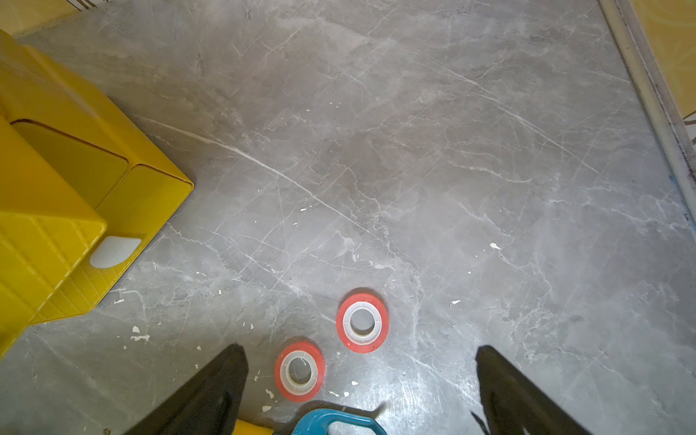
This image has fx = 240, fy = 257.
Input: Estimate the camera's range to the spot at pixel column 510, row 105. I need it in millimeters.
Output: 271 mm
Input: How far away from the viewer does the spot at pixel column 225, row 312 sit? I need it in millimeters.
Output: 273 mm
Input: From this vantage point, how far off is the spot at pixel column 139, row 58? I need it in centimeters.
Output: 33.0 cm
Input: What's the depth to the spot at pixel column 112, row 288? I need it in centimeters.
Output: 29.0 cm
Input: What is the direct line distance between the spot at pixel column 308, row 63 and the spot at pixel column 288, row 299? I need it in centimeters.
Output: 26.6 cm
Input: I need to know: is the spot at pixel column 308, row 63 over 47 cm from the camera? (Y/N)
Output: N
